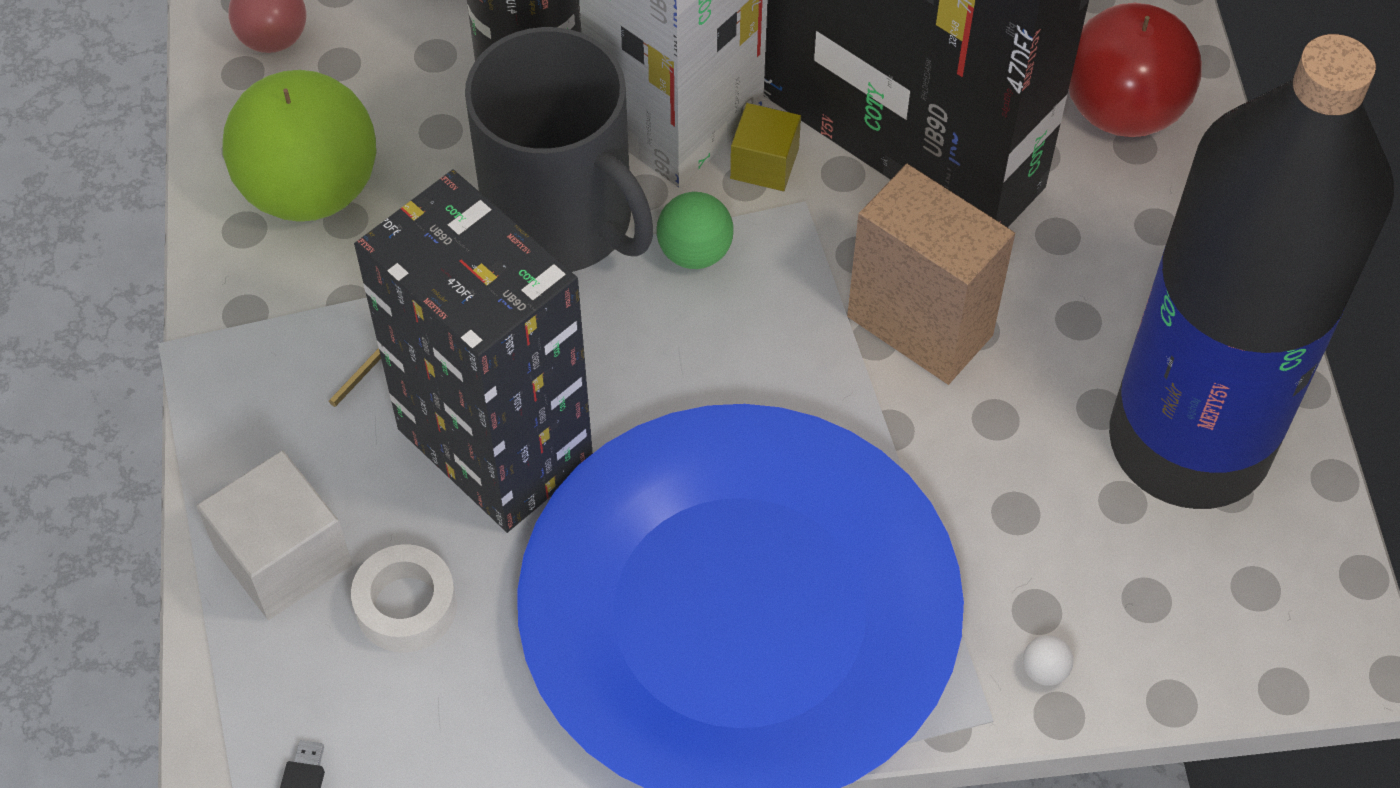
**Question:** Quick one: depth of the ball at <1048, 660> in cm?
**Answer:** 107.2

**Question:** Quick one: depth of the USB stick at <305, 767> in cm?
**Answer:** 105.9

**Question:** Quick one: depth of the block at <275, 534> in cm?
**Answer:** 107.5

**Question:** Quick one: depth of the spot at <1240, 693> in cm?
**Answer:** 108.9

**Question:** Quick one: depth of the plate at <740, 602> in cm?
**Answer:** 110.8

